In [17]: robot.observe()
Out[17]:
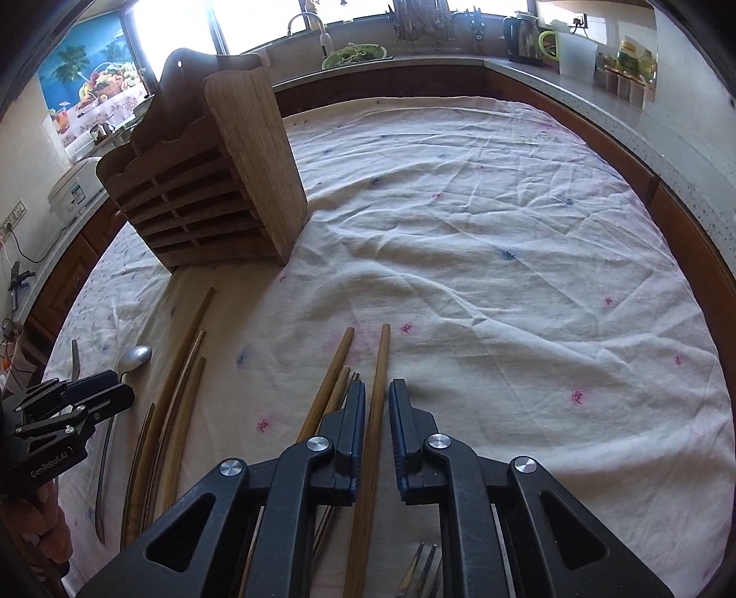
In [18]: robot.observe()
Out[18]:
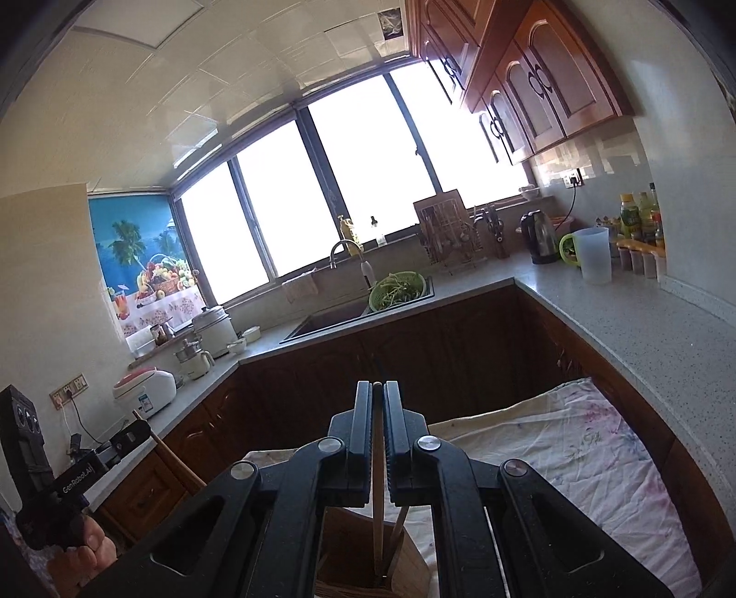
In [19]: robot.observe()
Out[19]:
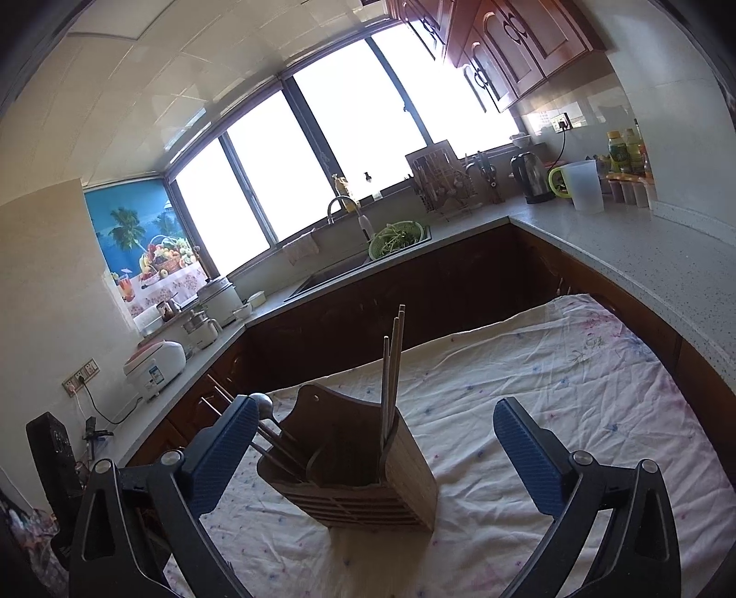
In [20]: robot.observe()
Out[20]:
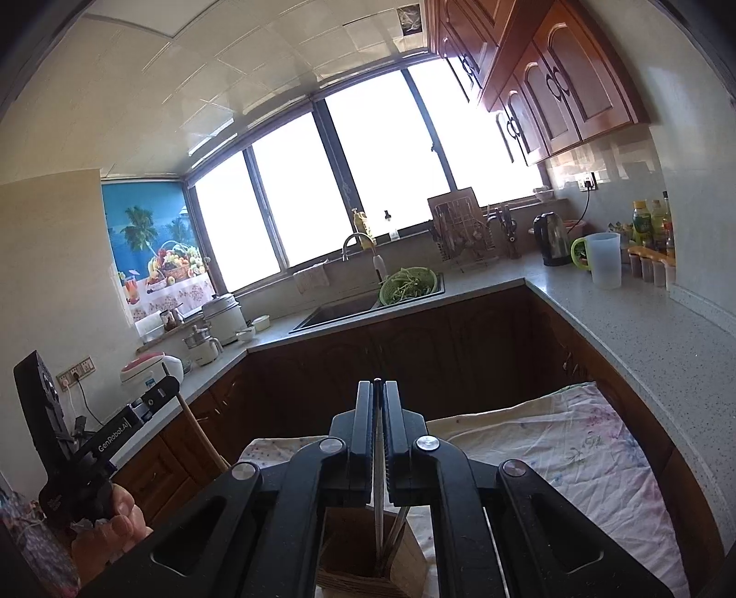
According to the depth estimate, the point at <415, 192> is 169.6 cm from the camera.
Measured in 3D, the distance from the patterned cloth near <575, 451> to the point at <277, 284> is 192.6 cm.
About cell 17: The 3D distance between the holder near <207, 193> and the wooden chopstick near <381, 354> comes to 14.4 cm.
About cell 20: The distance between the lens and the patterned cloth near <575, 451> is 32.0 cm.
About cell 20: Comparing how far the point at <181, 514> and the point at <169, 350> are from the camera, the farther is the point at <169, 350>.
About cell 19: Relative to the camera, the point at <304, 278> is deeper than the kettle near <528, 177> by 85.9 cm.
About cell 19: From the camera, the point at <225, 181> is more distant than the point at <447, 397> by 144.1 cm.
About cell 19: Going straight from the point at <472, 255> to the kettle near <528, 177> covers 44.2 cm.
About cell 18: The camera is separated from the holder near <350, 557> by 20.9 cm.
